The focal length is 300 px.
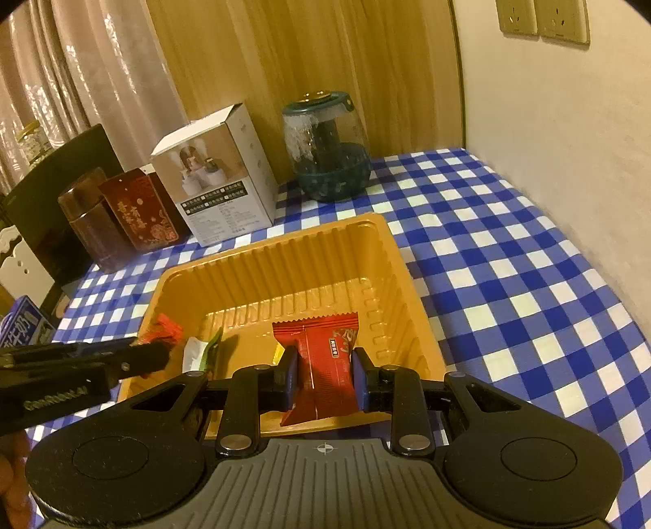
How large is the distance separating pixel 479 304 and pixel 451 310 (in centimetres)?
3.1

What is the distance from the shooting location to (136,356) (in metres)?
0.14

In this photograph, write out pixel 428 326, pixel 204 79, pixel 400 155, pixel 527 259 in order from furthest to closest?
pixel 400 155
pixel 204 79
pixel 527 259
pixel 428 326

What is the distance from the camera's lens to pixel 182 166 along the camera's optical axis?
37.8cm

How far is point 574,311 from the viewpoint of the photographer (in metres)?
0.23

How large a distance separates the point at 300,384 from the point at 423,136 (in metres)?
0.55

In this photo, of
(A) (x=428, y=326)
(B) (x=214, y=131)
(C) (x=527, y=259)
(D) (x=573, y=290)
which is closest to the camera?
(A) (x=428, y=326)

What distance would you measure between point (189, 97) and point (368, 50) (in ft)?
1.03

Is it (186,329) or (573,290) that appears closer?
(573,290)

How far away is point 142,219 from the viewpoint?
1.517 ft

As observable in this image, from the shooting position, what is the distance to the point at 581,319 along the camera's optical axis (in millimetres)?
226

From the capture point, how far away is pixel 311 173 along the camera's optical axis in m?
0.43

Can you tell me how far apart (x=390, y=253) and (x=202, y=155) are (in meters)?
0.29

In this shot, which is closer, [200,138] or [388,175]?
[200,138]

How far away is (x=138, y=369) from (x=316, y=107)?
1.231ft

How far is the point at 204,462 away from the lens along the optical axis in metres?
0.05

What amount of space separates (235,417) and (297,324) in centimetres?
8.5

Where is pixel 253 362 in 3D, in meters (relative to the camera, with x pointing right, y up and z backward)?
(-0.073, -0.082, -0.294)

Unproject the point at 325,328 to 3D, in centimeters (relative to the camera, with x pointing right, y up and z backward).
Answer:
(0.0, -2.3, -14.7)

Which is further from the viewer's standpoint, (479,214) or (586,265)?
(479,214)

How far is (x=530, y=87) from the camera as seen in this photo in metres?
0.28

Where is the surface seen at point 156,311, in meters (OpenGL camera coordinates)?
(-0.185, -0.033, -0.296)

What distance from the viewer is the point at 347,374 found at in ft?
0.43
